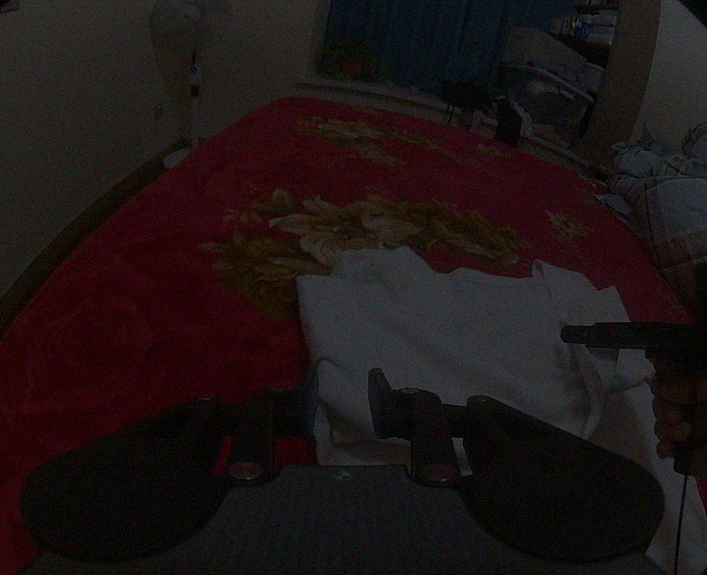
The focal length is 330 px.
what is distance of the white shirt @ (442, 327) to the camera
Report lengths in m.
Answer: 0.306 m
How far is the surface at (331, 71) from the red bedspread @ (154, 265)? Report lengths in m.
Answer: 1.942 m
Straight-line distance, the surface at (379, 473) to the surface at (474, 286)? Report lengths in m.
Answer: 0.355 m
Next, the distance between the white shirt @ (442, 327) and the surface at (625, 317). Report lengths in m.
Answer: 0.332 m
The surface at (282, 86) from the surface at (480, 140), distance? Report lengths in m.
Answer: 1.136 m
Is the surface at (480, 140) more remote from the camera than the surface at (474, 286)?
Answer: yes
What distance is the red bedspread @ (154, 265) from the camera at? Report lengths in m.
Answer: 0.319 m
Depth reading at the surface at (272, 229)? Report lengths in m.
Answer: 0.414 m
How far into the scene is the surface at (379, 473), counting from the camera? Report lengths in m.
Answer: 0.060 m
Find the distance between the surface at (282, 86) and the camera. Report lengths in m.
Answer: 1.595 m
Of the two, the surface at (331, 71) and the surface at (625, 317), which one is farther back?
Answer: the surface at (331, 71)
